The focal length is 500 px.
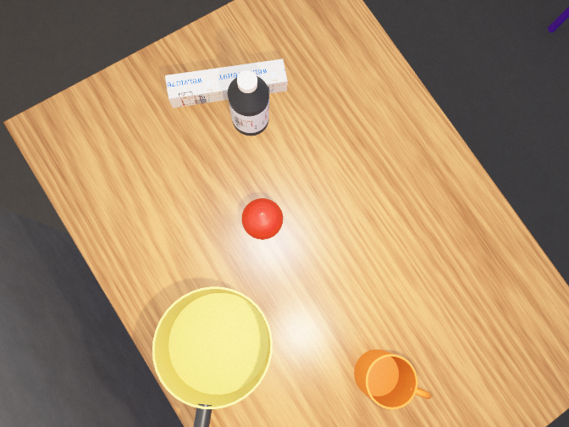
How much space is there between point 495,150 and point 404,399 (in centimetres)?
130.4

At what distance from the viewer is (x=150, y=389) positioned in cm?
137.6

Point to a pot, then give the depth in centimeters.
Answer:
(212, 349), 81.2 centimeters

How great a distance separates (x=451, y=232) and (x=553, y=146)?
1187 mm

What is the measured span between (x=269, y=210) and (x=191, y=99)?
0.245 meters

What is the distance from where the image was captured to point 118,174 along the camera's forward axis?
867 mm

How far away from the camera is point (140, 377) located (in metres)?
1.363

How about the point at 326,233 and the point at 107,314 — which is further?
the point at 107,314

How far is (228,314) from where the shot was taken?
0.824 m

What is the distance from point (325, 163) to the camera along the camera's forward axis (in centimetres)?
88.3

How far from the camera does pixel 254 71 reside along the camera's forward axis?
868 mm

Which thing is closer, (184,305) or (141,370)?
(184,305)

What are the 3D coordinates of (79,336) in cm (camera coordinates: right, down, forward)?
(-45.1, 27.1, 113.0)

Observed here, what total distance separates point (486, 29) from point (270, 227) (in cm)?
151.6

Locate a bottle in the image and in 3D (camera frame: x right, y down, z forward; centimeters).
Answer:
(249, 103), at (-5.4, -16.8, 77.3)

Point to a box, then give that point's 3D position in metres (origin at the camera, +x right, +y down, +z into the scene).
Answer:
[219, 80], at (-0.110, -0.226, 0.862)

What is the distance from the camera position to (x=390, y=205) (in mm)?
872

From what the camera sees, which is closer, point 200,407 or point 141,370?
point 200,407

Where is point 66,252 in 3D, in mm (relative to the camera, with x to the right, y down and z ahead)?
(-599, 106, 1417)

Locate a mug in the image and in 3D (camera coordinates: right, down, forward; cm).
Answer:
[387, 379], at (16.8, 27.0, 81.1)

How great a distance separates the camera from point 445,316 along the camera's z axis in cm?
83.8
